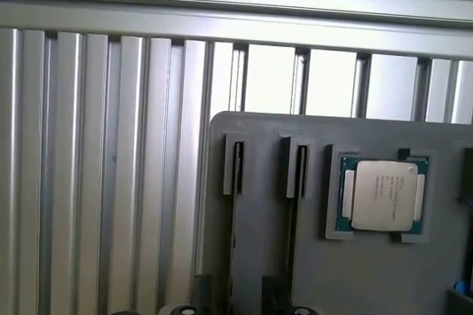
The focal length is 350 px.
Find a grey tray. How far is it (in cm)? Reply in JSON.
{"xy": [368, 279], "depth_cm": 22.5}
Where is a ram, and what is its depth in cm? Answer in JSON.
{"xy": [232, 263], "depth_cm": 21.8}
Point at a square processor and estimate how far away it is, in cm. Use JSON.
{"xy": [382, 196], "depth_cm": 20.7}
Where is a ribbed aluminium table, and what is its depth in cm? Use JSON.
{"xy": [59, 190], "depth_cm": 22.8}
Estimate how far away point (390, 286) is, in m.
0.226
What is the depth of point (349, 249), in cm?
22.4
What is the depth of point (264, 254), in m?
0.223
